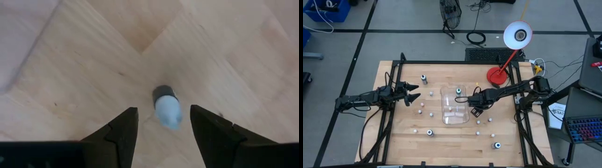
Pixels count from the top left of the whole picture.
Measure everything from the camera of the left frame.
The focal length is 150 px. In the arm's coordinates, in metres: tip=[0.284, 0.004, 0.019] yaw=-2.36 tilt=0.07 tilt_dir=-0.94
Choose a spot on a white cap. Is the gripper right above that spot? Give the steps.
White cap: pixel (166, 110)
Going straight down, the gripper lands at: (163, 105)
Gap right in the picture: about 0.003 m
Gap up in the picture: about -0.004 m
Picture right, in the arm's axes = (cos(yaw), sin(yaw)) = (cos(-2.36), sin(-2.36)) = (-0.710, -0.704)
Picture up, in the arm's axes = (-sin(yaw), cos(yaw)) = (0.704, -0.710)
Move = gap right * picture right + gap up * picture up = 0.003 * (-0.710, -0.704) + (-0.004) * (0.704, -0.710) = (-0.005, 0.001) m
Goal = tip + move = (0.284, 0.004) + (-0.005, 0.001) = (0.279, 0.005) m
Distance to move = sqrt((-0.005)^2 + 0.001^2) = 0.005 m
Lined up (within 0.02 m)? 0.005 < 0.02, so yes
